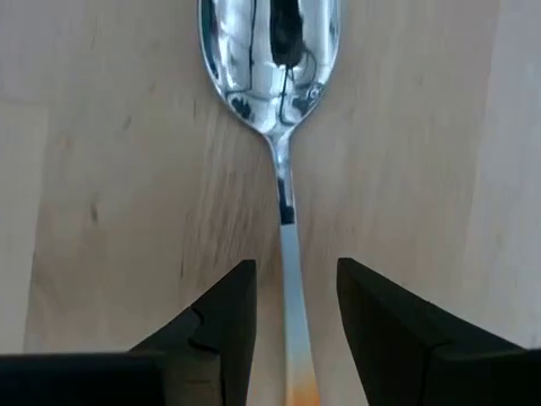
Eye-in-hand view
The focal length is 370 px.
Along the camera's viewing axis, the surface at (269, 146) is 117 mm out.
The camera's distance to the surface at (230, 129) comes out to 118 mm.
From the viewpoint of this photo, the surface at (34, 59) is 110 mm away.
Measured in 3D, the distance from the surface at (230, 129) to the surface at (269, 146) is 14 mm.
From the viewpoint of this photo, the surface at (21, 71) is 109 mm away.
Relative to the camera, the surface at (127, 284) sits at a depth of 115 mm.
